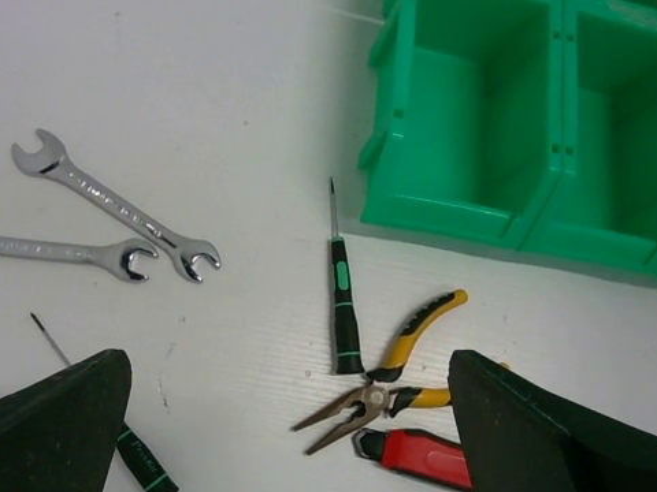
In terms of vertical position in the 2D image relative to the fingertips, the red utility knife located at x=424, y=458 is further down.
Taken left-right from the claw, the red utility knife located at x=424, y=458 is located 8.3 centimetres to the right.
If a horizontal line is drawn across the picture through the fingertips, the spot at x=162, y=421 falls below it.
